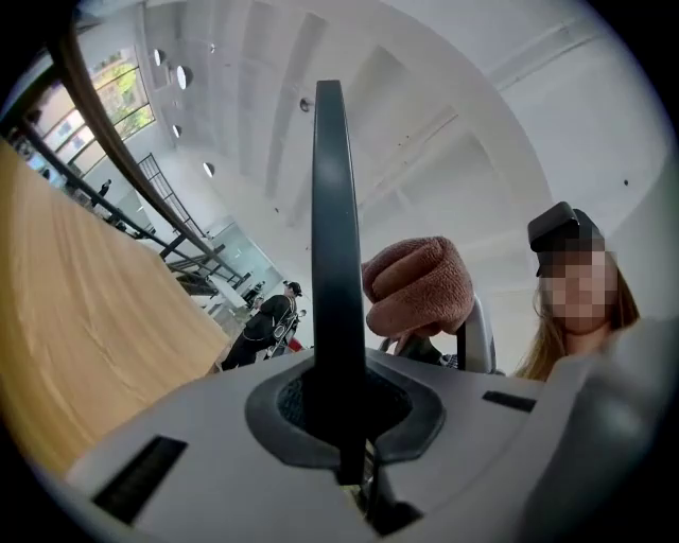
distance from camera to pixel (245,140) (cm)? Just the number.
378.9

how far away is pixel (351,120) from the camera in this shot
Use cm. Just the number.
201.7

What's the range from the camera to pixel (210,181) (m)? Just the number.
4.923

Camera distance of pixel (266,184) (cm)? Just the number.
490.2

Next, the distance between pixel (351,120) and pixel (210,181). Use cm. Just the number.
613.8

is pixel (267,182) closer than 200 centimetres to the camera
no

